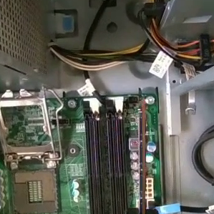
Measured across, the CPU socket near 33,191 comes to 39 mm.
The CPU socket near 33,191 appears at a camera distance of 265 mm.
